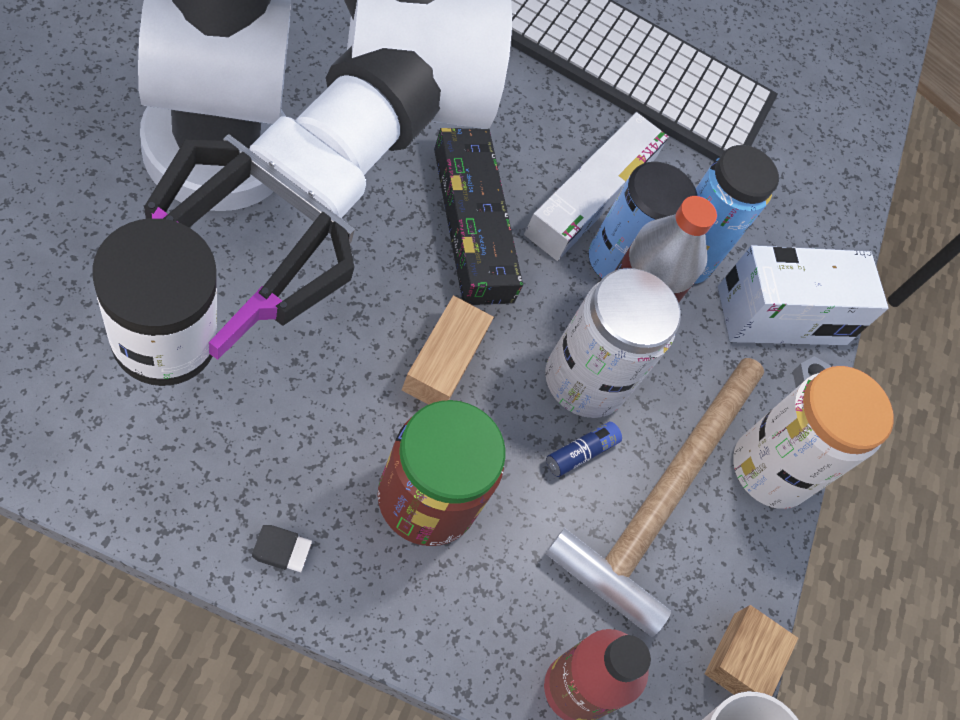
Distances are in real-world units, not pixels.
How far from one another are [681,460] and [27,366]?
55.8 centimetres

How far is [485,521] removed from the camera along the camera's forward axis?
0.878m

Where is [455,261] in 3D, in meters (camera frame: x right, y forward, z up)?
(-0.023, 0.987, 0.093)

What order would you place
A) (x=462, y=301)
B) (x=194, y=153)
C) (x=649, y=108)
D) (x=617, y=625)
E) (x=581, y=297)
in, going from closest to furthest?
(x=194, y=153) → (x=617, y=625) → (x=462, y=301) → (x=581, y=297) → (x=649, y=108)

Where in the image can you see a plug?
[281, 548]

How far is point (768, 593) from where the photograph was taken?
0.906 metres

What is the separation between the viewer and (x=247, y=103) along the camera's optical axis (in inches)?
33.38

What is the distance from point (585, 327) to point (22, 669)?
1.114 meters

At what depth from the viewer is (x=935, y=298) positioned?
224.1cm

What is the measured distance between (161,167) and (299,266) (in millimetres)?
289

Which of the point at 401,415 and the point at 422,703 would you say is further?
the point at 401,415

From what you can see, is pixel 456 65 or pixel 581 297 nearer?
pixel 456 65

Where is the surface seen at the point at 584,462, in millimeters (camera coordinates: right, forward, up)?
(92, 912, -90)

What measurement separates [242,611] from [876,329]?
171.6 cm

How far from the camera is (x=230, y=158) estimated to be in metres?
0.723

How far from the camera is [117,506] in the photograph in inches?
32.10

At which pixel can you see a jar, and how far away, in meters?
[813,437], 0.838 meters

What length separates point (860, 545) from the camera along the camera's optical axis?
1923 mm

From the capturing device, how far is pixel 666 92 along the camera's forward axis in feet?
3.710
